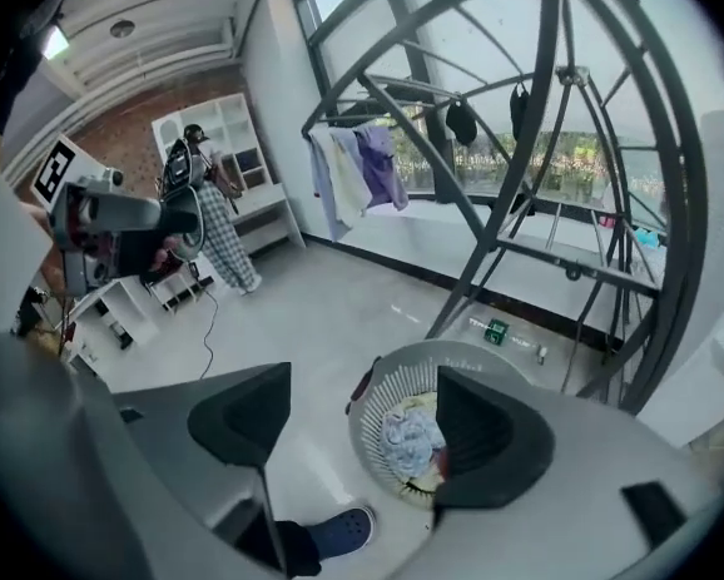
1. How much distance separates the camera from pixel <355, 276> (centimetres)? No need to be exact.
130 cm
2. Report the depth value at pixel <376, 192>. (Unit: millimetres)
733 mm
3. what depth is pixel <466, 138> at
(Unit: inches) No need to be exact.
28 in
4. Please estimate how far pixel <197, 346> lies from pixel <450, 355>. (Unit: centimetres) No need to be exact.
152 cm
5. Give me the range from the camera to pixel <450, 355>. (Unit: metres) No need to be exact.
0.43 m
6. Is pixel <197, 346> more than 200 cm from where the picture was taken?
no
